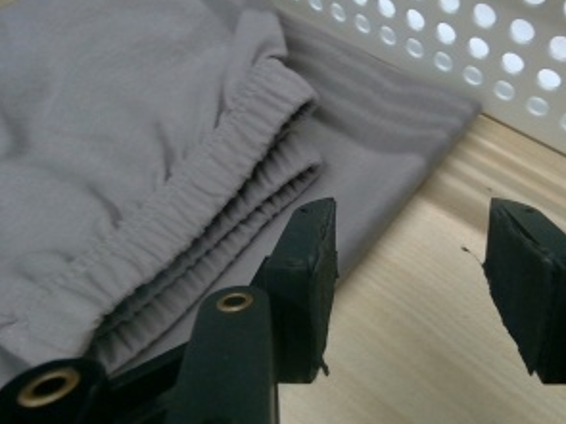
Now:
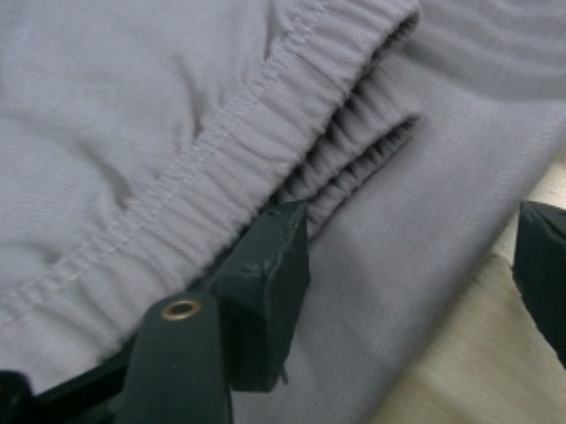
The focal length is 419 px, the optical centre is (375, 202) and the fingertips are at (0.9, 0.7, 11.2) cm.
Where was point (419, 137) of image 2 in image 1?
[322, 178]
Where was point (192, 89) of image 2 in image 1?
[166, 147]
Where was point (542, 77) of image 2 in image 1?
[407, 137]
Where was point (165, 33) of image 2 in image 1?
[149, 106]
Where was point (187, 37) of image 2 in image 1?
[164, 108]
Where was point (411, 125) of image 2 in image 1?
[314, 171]
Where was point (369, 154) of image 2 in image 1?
[285, 190]
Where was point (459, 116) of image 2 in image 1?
[351, 163]
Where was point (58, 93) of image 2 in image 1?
[72, 149]
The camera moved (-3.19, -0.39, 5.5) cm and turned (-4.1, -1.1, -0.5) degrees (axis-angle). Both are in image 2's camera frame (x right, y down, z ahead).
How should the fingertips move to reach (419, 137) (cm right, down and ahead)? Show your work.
Match in image 1: (322, 178)
Lens distortion: small
Without the rotation = (322, 178) rotated by (4.1, 1.1, 0.5) degrees = (330, 147)
Shift in x = 330 - 419 = -89 px
Pixels from centre = 330 - 375 = -45 px
Depth = (focal length * move right - pixels from centre * move ahead) / shift = (419 * (-3.19) - (-45) * 5.5) / (-89) = (-1336.61 - (-247.5)) / (-89) = -1089.11 / (-89) = 12.2 cm
Right of the camera = (x - centre x) * depth / focal length = (419 - 375) * 12.2 / 419 = 1.3 cm
Down from the camera = (y - centre y) * depth / focal length = (137 - 202) * 12.2 / 419 = -1.9 cm
From the fingertips = (right, down, depth) - fingertips = (1.3, -1.9, 12.2) - (0.9, 0.7, 11.2) = (0.4, -2.6, 1.0) cm
If I closed now, would that point be between the fingertips? no
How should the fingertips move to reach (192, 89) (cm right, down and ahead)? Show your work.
Match in image 1: (166, 147)
Lens distortion: small
Without the rotation = (166, 147) rotated by (4.1, 1.1, 0.5) degrees = (174, 115)
Shift in y = 115 - 89 = 26 px
Pixels from centre = 115 - 202 = -87 px
Depth = (focal length * move down - pixels from centre * move ahead) / shift = (419 * (-0.39) - (-87) * 5.5) / 26 = (-163.41 - (-478.5)) / 26 = 315.09 / 26 = 12.1 cm
Right of the camera = (x - centre x) * depth / focal length = (192 - 375) * 12.1 / 419 = -5.3 cm
Down from the camera = (y - centre y) * depth / focal length = (89 - 202) * 12.1 / 419 = -3.3 cm
From the fingertips = (right, down, depth) - fingertips = (-5.3, -3.3, 12.1) - (0.9, 0.7, 11.2) = (-6.2, -4.0, 0.9) cm
If I closed now, would that point be between the fingertips? no
